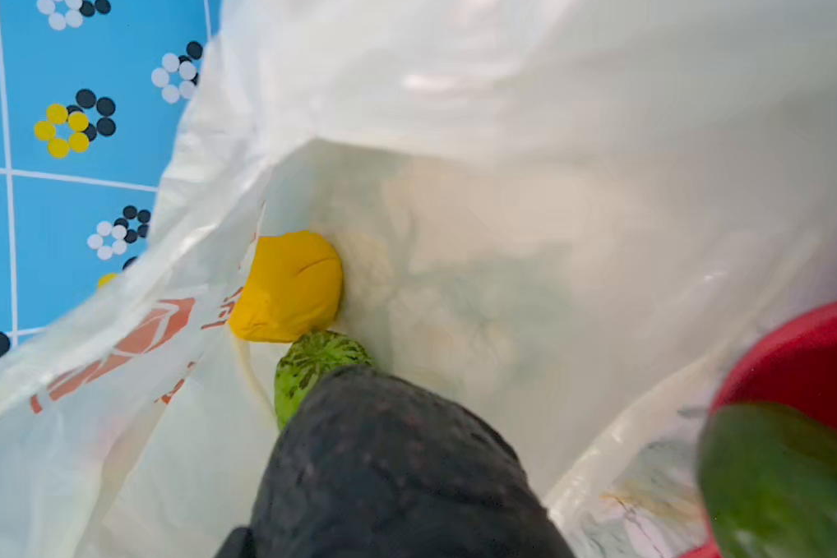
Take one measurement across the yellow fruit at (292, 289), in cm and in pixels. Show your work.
Real size ≈ 7.1 cm
Edges: (273, 341), (313, 233)
Size in pixels = √((313 − 273)² + (341 − 233)²) = 115 px
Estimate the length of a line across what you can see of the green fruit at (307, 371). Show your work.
Real size ≈ 5.5 cm
Edges: (275, 395), (353, 339)
Size in pixels = √((353 − 275)² + (395 − 339)²) = 96 px
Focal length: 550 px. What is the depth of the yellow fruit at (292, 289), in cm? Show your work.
Depth = focal length × real size / size in pixels = 550 × 7.1 / 115 = 34.0 cm
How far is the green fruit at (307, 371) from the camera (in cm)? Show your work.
Depth = focal length × real size / size in pixels = 550 × 5.5 / 96 = 31.5 cm
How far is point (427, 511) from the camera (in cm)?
7.1
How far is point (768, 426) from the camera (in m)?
0.121
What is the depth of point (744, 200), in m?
0.175
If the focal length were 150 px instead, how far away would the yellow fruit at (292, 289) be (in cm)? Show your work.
Depth = focal length × real size / size in pixels = 150 × 7.1 / 115 = 9.3 cm
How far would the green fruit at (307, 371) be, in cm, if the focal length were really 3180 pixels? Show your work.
Depth = focal length × real size / size in pixels = 3180 × 5.5 / 96 = 182.2 cm
